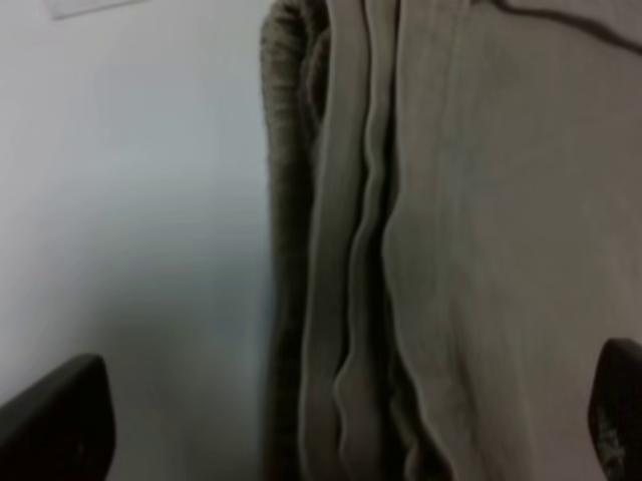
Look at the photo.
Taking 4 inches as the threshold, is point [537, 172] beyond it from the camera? yes
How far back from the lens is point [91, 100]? 6.2 inches
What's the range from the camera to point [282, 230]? 7.5 inches
